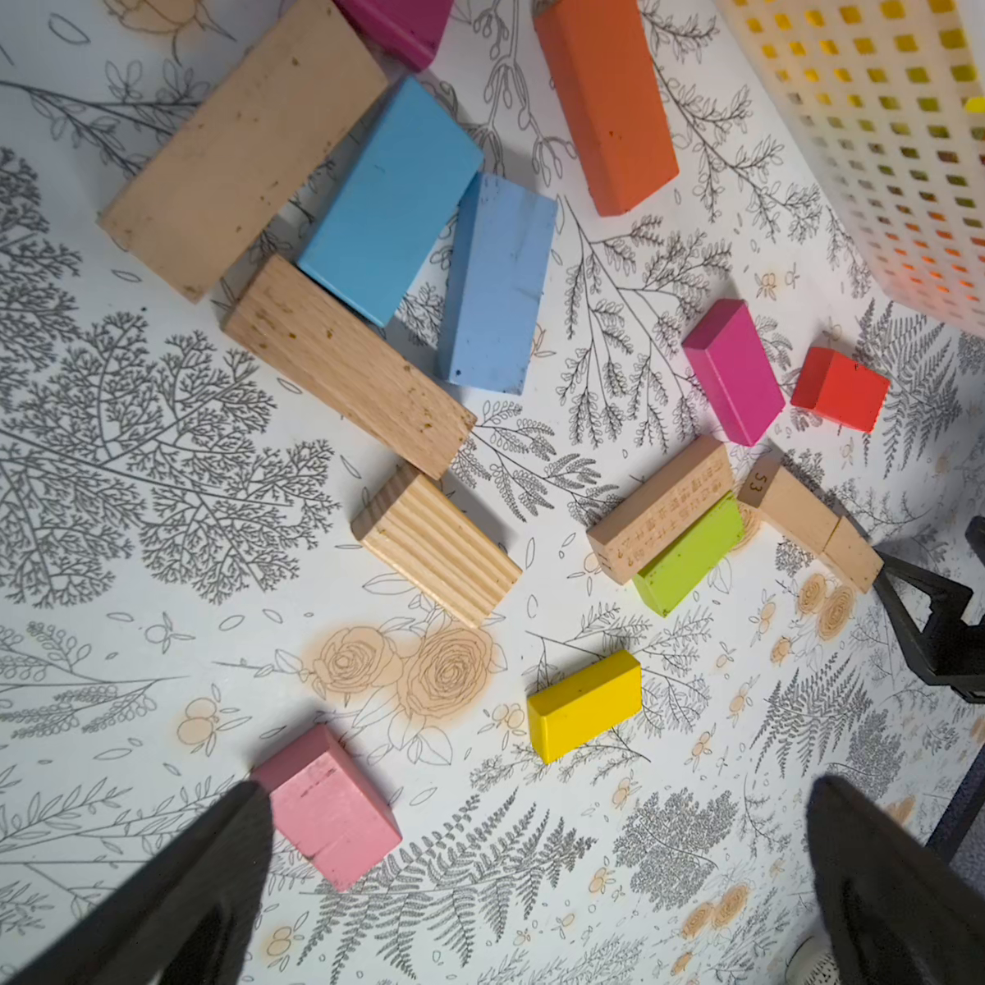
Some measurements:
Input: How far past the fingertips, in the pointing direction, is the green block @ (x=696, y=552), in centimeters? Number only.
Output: 16.1
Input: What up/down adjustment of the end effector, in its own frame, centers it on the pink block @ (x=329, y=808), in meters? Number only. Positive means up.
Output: -0.100
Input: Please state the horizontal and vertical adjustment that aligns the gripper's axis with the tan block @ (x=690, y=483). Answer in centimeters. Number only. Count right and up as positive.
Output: 7.2, -2.3
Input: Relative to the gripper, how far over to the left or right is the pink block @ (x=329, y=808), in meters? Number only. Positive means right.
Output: -0.074
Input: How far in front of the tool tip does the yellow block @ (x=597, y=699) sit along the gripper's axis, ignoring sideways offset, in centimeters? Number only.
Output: 12.8
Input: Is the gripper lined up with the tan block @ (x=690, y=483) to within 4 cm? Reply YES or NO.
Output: NO.
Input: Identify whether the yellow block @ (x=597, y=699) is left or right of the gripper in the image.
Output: right
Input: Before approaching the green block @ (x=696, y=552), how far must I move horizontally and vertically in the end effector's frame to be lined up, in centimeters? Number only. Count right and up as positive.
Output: 7.9, -5.6
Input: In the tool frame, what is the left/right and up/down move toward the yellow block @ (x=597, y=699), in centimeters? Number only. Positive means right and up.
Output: 3.1, -11.2
